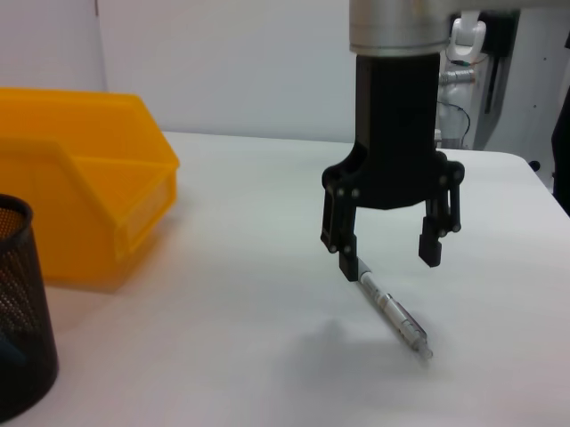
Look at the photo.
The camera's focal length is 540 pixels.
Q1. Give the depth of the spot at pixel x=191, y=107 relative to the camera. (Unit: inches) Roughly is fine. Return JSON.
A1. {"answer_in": 32}

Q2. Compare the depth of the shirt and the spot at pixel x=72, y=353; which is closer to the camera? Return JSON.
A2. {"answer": null}

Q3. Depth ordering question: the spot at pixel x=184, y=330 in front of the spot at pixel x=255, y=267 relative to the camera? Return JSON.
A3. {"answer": true}

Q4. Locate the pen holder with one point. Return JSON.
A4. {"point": [22, 311]}

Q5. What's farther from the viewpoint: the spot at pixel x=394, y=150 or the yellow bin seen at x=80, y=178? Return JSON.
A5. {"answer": "yellow bin seen at x=80, y=178"}

